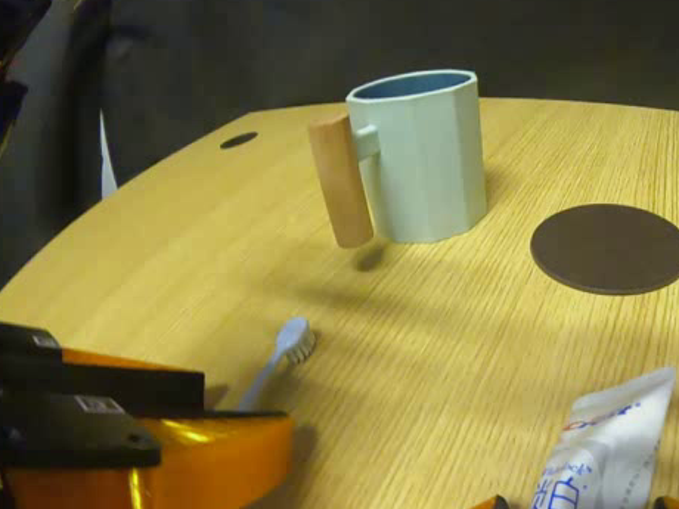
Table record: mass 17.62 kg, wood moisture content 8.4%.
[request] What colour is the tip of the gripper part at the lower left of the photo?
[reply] Orange
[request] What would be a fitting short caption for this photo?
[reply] Mug and toothbrushing items on a table
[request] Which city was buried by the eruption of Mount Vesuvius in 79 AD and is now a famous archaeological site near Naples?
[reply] The city was Pompeii.
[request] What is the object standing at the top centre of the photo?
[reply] A pale mug
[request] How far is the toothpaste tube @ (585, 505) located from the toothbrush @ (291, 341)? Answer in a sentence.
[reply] A straight line from the toothpaste tube @ (585, 505) to the toothbrush @ (291, 341) would be 150 millimeters long.
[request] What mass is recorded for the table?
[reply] 17.62 kg
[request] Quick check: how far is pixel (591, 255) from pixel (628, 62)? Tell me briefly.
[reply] Straight-line distance, pixel (591, 255) to pixel (628, 62): 316 millimeters.
